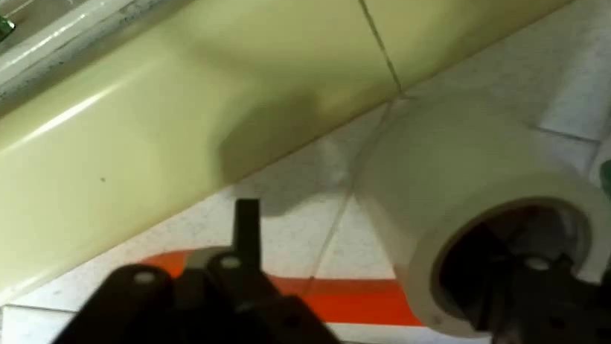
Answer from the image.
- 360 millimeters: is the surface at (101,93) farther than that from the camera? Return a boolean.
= false
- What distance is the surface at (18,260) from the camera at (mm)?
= 170
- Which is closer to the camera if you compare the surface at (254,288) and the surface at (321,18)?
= surface at (254,288)
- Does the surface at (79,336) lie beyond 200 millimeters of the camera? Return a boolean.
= false
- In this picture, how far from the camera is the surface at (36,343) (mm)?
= 198
